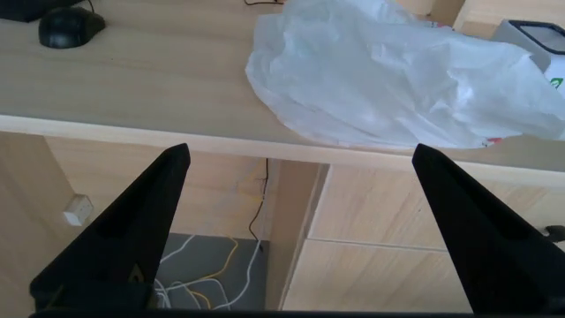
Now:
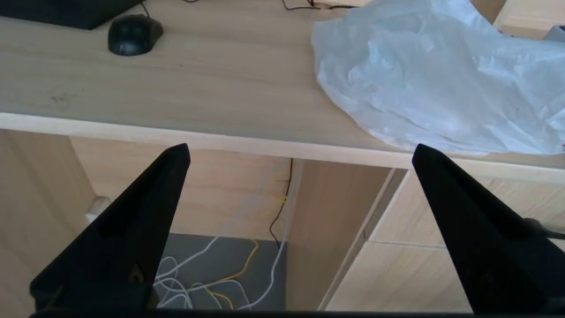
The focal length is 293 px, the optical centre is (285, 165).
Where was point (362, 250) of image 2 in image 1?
[304, 248]
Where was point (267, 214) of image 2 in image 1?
[247, 212]
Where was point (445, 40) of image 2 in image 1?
[349, 28]
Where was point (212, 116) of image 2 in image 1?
[125, 109]
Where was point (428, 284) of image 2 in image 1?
[379, 284]
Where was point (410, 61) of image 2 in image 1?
[320, 51]
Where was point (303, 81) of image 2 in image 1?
[236, 75]
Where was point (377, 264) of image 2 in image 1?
[322, 263]
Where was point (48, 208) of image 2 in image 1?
[19, 206]
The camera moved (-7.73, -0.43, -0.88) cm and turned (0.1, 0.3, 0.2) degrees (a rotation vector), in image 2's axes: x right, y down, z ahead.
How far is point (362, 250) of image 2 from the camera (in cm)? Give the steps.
In image 1: (304, 248)
Lens distortion: small
Without the rotation = (304, 248) rotated by (-0.1, -0.3, -0.2) degrees = (303, 248)
Parallax in x = 303 - 362 = -59 px
Pixels from centre = 303 - 285 = 18 px
Depth = (focal length * move right - pixels from centre * move ahead) / parallax = (293 * (-7.73) - 18 * (-0.88)) / (-59) = (-2264.89 - (-15.84)) / (-59) = -2249.05 / (-59) = 38.1 cm
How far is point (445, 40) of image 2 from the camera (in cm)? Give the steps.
In image 1: (349, 28)
Lens distortion: small
Without the rotation = (349, 28) rotated by (-0.1, -0.3, -0.2) degrees = (347, 29)
Parallax in x = 347 - 445 = -98 px
Pixels from centre = 347 - 285 = 62 px
Depth = (focal length * move right - pixels from centre * move ahead) / parallax = (293 * (-7.73) - 62 * (-0.88)) / (-98) = (-2264.89 - (-54.56)) / (-98) = -2210.33 / (-98) = 22.6 cm
